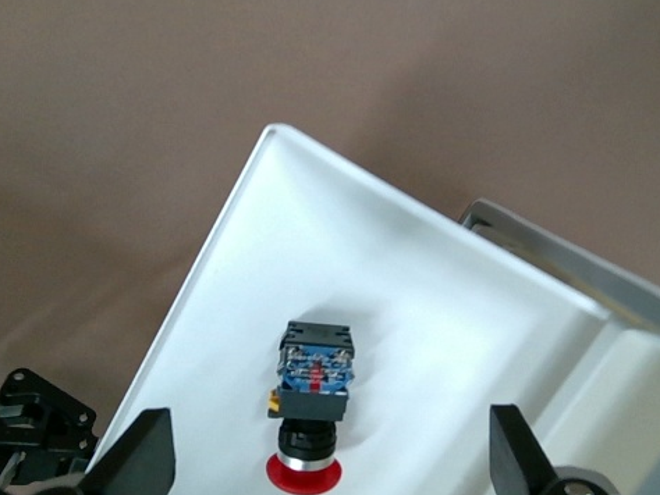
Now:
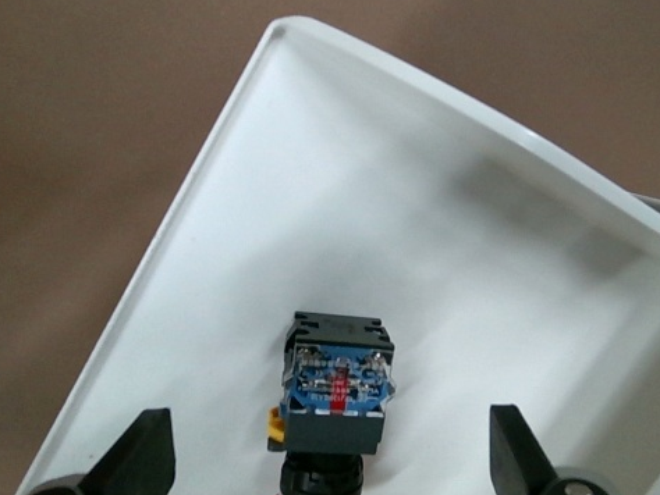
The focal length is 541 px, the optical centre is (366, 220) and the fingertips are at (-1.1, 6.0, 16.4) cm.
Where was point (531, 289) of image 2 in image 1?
[458, 306]
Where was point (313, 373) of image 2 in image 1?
[297, 364]
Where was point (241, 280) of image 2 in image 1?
[250, 299]
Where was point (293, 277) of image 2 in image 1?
[286, 297]
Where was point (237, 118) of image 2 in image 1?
[245, 189]
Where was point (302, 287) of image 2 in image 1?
[293, 303]
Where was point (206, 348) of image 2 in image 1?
[226, 346]
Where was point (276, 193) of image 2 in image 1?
[273, 240]
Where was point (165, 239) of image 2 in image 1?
[196, 273]
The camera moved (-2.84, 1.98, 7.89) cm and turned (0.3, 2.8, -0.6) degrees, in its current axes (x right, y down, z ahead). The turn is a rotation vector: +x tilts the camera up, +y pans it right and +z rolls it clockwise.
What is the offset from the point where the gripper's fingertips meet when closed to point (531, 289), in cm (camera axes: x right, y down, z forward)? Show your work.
Match in image 1: (458, 306)
Lens distortion: small
With the camera's turn undone = (458, 306) rotated by (-0.3, -2.8, 0.6) degrees = (430, 309)
Shift in x = 430 − 531 = -101 px
Pixels from centre = 430 − 366 = 64 px
Depth = (focal length × move right − pixels from centre × move ahead) / shift = (541 × (-2.84) − 64 × 7.89) / (-101) = (-1536.44 − 504.96) / (-101) = -2041.4 / (-101) = 20.2 cm
Right of the camera = (x − centre x) × depth / focal length = (531 − 366) × 20.2 / 541 = 6.2 cm
Down from the camera = (y − centre y) × depth / focal length = (289 − 220) × 20.2 / 541 = 2.6 cm
Offset = (right, down, depth) − fingertips = (6.2, 2.6, 20.2) − (-1.1, 6.0, 16.4) = (7.3, -3.4, 3.8) cm
Between the fingers? no
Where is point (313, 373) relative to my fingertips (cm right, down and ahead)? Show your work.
Match in image 1: (297, 364)
Lens distortion: small
With the camera's turn undone = (297, 364) rotated by (-0.3, -2.8, 0.6) degrees = (268, 367)
Shift in x = 268 − 313 = -45 px
Pixels from centre = 268 − 366 = -98 px
Depth = (focal length × move right − pixels from centre × move ahead) / shift = (541 × (-2.84) − (-98) × 7.89) / (-45) = (-1536.44 − (-773.22)) / (-45) = -763.22 / (-45) = 17.0 cm
Right of the camera = (x − centre x) × depth / focal length = (313 − 366) × 17.0 / 541 = -1.7 cm
Down from the camera = (y − centre y) × depth / focal length = (373 − 220) × 17.0 / 541 = 4.8 cm
Offset = (right, down, depth) − fingertips = (-1.7, 4.8, 17.0) − (-1.1, 6.0, 16.4) = (-0.6, -1.2, 0.6) cm
Between the fingers? maybe
